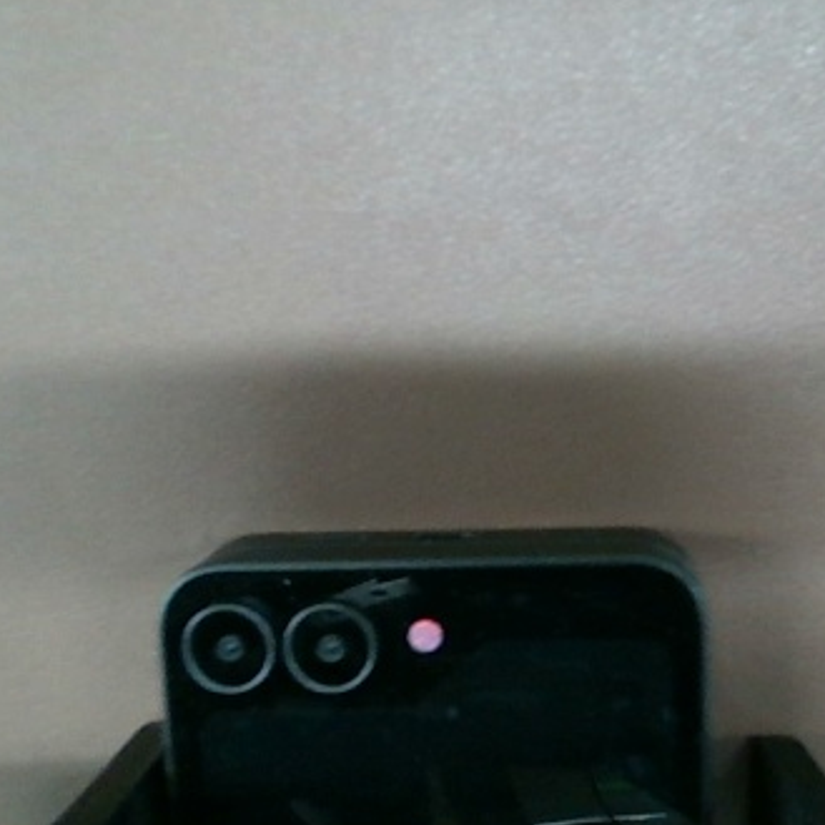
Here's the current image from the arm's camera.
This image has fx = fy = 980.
> Tell me the gap between the fingertips and the small squarish black phone. Measure in m.
about 0.042 metres
